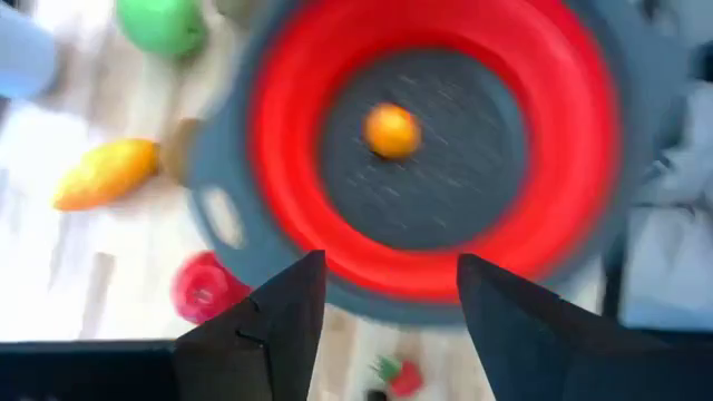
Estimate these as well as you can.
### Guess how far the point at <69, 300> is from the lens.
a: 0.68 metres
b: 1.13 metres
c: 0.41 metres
c

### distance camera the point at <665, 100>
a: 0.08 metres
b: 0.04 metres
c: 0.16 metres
c

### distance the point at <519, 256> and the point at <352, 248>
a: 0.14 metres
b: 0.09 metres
b

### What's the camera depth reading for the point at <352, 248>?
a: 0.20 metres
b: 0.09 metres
a

